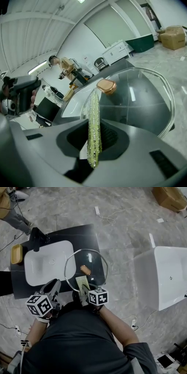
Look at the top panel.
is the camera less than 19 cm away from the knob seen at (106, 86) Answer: Yep.
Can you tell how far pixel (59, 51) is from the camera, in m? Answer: 2.595
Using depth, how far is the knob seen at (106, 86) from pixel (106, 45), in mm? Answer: 3142
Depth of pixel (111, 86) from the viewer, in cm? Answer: 11.4
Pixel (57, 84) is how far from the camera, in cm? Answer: 409.2
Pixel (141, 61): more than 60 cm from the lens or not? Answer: Yep.
